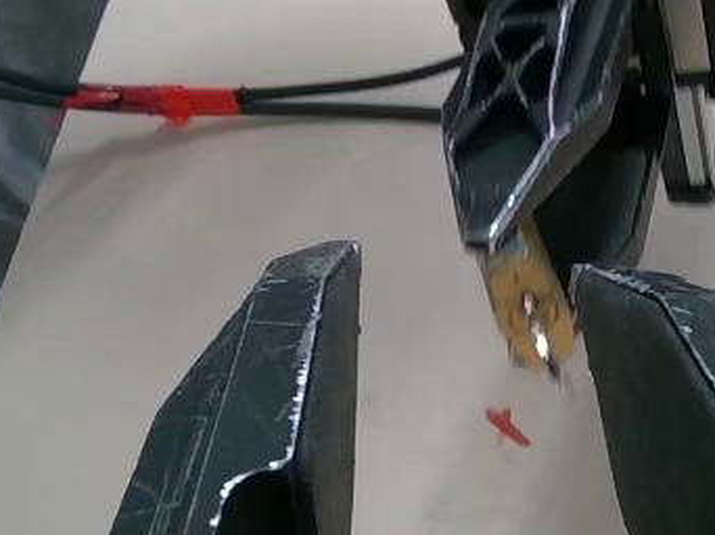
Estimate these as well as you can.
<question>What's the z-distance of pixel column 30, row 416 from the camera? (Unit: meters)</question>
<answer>0.271 m</answer>
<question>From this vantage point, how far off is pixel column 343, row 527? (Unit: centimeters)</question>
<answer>7.5 cm</answer>
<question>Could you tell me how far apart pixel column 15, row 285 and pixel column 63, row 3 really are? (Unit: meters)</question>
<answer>0.511 m</answer>
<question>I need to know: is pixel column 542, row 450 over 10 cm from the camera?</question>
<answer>yes</answer>
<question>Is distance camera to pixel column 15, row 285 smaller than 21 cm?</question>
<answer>no</answer>
